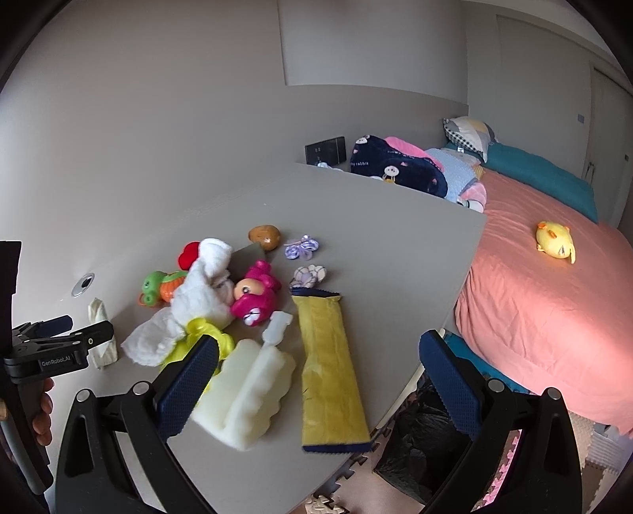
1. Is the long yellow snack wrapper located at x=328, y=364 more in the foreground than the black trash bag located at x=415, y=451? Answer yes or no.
Yes.
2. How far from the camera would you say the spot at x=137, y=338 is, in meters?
0.157 m.
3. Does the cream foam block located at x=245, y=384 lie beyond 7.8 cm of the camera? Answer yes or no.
Yes.
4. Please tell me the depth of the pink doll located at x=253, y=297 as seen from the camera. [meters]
0.202 m.
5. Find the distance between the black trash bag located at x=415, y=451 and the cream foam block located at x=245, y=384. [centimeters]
62.7 cm.
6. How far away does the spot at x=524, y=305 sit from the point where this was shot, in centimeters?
58.0 cm.
